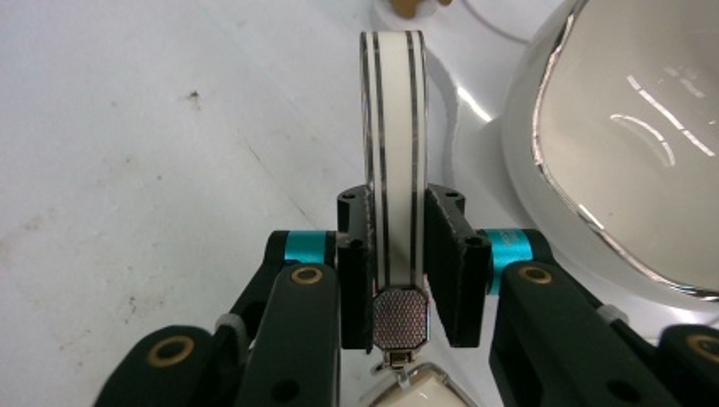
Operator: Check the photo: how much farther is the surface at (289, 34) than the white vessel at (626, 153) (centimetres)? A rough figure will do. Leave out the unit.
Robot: 4
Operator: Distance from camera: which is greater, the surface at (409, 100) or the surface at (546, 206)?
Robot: surface at (546, 206)
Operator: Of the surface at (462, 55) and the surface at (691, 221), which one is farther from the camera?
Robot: surface at (462, 55)
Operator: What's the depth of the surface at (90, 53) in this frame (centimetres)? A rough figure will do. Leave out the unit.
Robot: 21
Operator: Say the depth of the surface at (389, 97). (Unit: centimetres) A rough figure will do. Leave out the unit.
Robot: 9
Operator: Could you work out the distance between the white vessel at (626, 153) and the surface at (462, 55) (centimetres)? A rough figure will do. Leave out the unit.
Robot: 10
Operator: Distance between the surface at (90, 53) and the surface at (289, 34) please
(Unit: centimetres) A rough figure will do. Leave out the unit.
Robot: 12
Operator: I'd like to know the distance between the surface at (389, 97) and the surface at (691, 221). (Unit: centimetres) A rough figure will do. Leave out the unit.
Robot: 16
